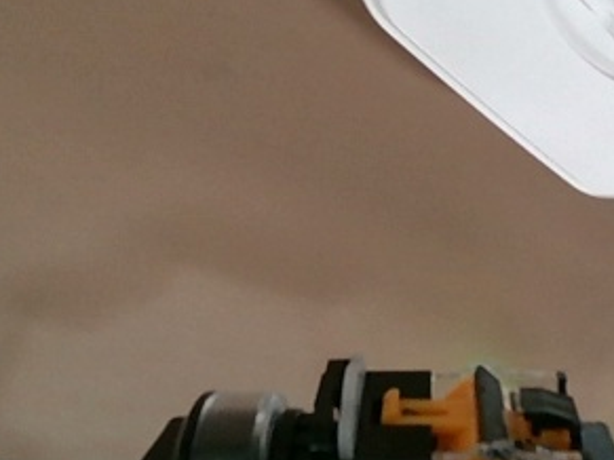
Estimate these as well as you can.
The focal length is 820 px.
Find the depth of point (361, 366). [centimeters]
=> about 14.8 cm
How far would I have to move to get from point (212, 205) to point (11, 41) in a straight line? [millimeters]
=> about 211 mm
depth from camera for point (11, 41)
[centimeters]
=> about 59.9 cm
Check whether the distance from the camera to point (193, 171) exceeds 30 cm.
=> yes
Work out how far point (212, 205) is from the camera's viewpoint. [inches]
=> about 28.7 in
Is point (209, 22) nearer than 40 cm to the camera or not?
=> no
